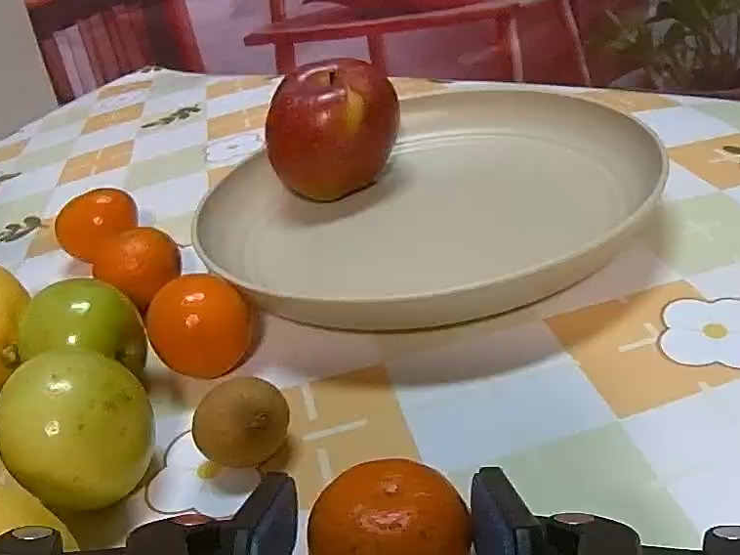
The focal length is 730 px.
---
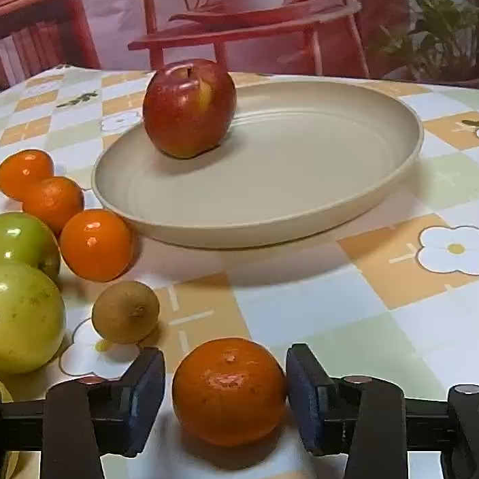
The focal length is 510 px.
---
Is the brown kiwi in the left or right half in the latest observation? left
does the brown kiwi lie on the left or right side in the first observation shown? left
